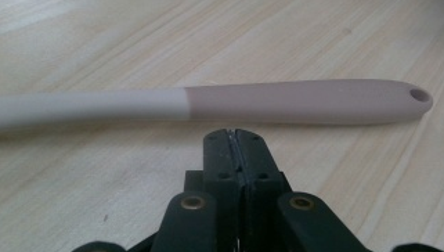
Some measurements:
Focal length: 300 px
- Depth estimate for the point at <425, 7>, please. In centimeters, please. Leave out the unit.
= 22.8
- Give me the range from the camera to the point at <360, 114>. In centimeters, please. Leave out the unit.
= 14.5
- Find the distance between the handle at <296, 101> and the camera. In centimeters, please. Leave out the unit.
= 13.7
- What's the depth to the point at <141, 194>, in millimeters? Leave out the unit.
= 117
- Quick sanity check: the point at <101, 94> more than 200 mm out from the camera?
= No.
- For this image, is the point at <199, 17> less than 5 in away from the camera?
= No.
